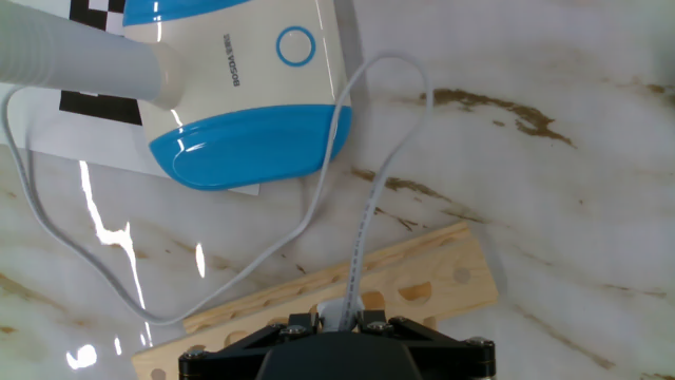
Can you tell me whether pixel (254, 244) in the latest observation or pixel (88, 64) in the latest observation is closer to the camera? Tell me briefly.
Closer: pixel (88, 64) in the latest observation

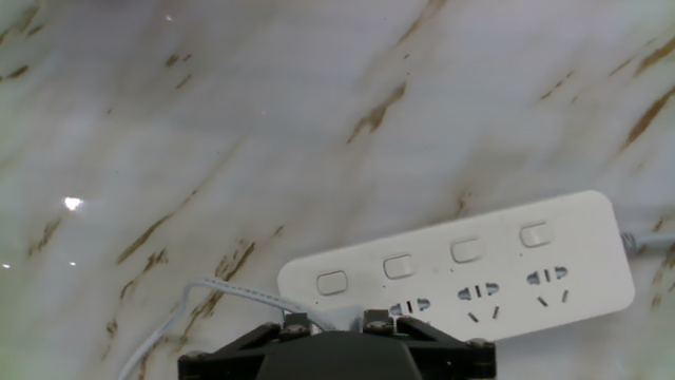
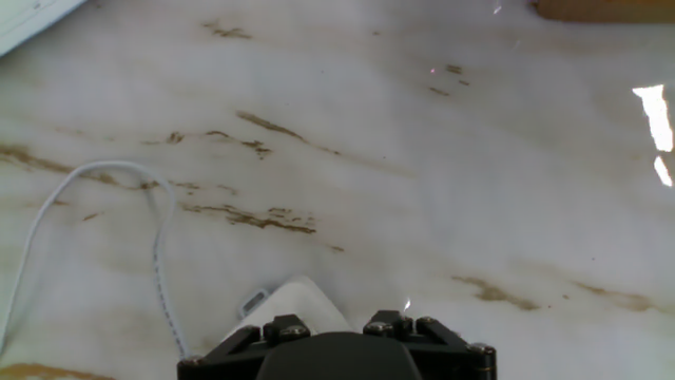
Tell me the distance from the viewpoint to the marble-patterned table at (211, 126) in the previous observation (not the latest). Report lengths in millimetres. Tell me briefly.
327 mm.

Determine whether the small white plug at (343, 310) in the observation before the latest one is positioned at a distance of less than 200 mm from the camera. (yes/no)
no

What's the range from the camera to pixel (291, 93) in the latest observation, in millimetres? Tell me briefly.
The camera is 312 mm from pixel (291, 93) in the latest observation.

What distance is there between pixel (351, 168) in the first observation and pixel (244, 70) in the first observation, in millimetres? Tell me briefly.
That's roughly 106 mm.

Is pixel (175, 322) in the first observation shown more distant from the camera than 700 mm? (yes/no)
no

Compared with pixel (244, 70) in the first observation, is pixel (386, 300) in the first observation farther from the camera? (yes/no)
no

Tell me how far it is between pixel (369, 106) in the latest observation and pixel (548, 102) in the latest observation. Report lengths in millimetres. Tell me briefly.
Estimated: 114 mm.

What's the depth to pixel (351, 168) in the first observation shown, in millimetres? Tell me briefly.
About 365 mm.

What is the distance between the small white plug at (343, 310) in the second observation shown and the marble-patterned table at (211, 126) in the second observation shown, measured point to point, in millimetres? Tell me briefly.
roughly 153 mm

